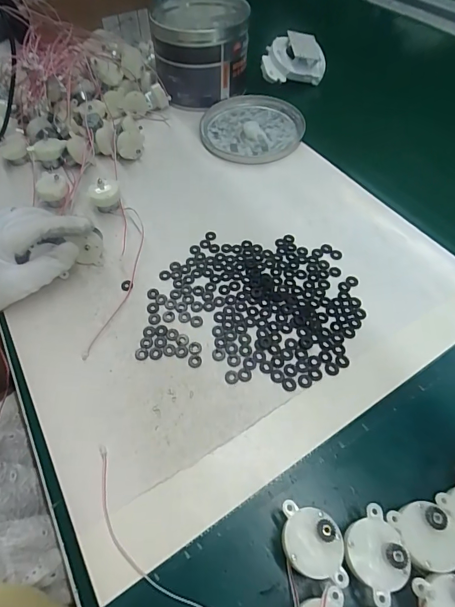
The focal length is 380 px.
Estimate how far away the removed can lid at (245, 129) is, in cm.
49.5
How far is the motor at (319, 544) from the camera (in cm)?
21.9
